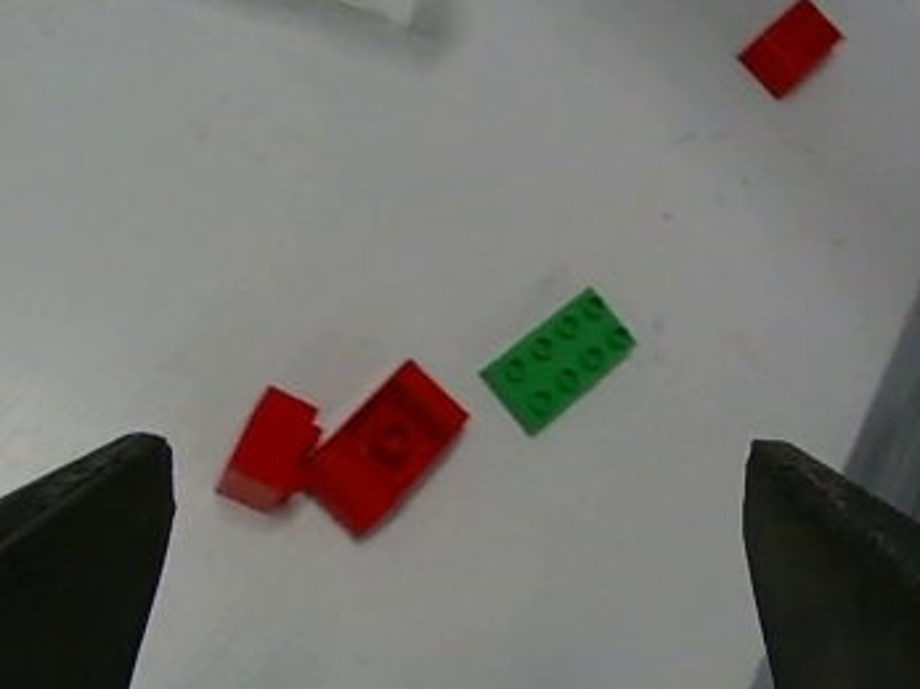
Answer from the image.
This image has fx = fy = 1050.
Horizontal move in the image needed to bring the green lego located at 581,343 to the red lego located at 794,46: right.
For the red lego located at 794,46 versus the green lego located at 581,343 in the camera frame, the vertical direction is up.
